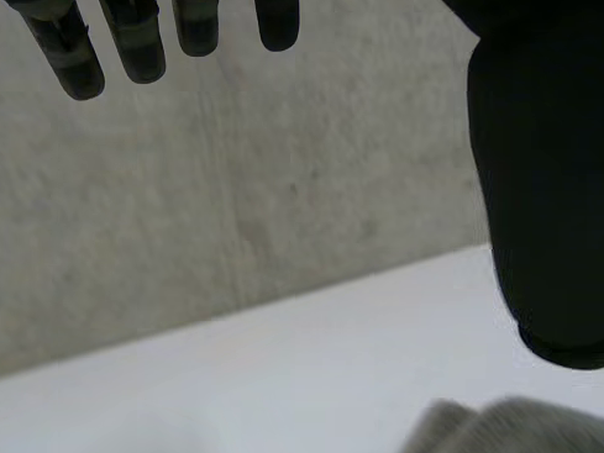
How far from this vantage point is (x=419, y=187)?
0.78m

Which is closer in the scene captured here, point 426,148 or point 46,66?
point 46,66

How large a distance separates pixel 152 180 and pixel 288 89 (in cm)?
22.2

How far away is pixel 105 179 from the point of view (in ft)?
1.94

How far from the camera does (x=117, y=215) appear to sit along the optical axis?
603 millimetres

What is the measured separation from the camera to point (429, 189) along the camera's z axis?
2.587ft

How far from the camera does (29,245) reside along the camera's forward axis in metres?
0.57

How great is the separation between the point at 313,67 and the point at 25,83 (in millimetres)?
360

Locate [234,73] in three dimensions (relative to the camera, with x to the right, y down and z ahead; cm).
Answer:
(-8.9, -20.1, 63.6)

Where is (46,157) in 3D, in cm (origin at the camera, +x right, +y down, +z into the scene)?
(-30.0, -8.1, 56.3)

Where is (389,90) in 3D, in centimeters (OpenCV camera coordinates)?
(13.1, -20.4, 73.1)

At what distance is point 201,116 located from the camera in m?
0.63

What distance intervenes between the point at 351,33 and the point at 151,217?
1.246 feet

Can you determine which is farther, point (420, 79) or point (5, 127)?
point (420, 79)

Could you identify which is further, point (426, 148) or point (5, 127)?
point (426, 148)

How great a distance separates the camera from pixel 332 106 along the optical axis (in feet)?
2.29

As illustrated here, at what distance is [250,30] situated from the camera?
2.083 feet

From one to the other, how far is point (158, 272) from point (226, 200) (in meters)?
0.13

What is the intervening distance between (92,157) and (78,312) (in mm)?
194

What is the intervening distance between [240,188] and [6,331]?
1.099 ft

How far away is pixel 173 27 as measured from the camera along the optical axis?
0.59 metres
